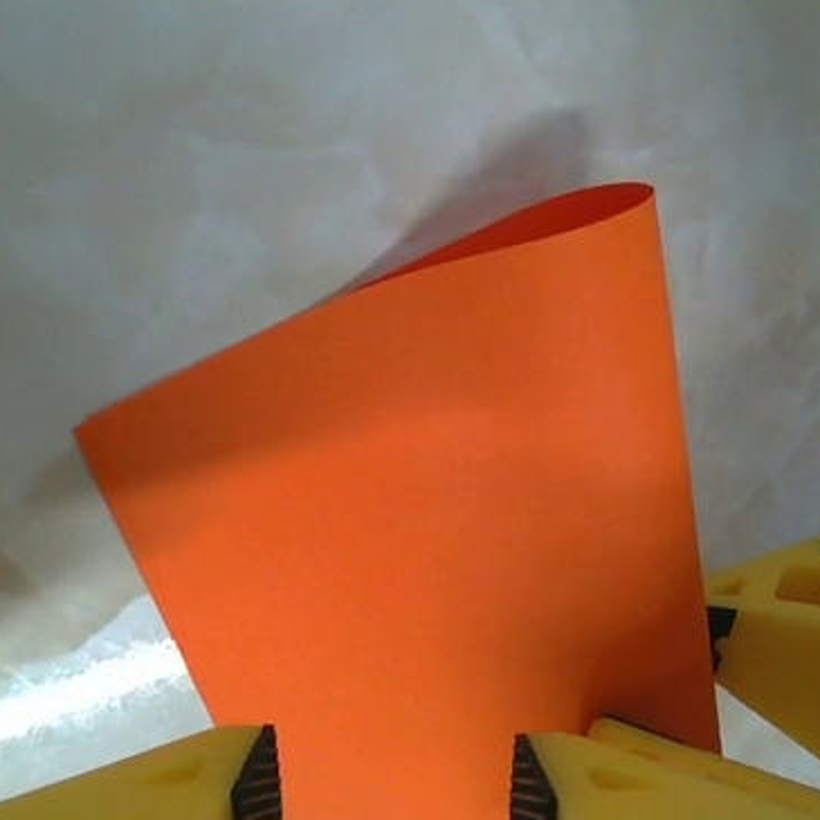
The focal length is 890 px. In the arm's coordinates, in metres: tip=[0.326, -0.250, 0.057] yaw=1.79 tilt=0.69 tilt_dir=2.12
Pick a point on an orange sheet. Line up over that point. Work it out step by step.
Orange sheet: pixel (407, 511)
Spot straight below the gripper: (216, 633)
Offset right in the picture ≈ 0.032 m
Offset up in the picture ≈ 0.013 m
Picture right, in the arm's axes = (cos(yaw), sin(yaw)) = (cos(1.79), sin(1.79)) = (-0.217, 0.976)
Picture up, in the arm's axes = (-sin(yaw), cos(yaw)) = (-0.976, -0.217)
Move = offset right × picture right + offset up × picture up = 0.032 × (-0.217, 0.976) + 0.013 × (-0.976, -0.217) = (-0.020, 0.028) m
New position = tip + move = (0.326, -0.250) + (-0.020, 0.028) = (0.306, -0.222) m
Distance to move = √((-0.020)² + 0.028²) = 0.034 m
Lined up before moving (within 0.02 m)? 0.034 ≥ 0.02, so no
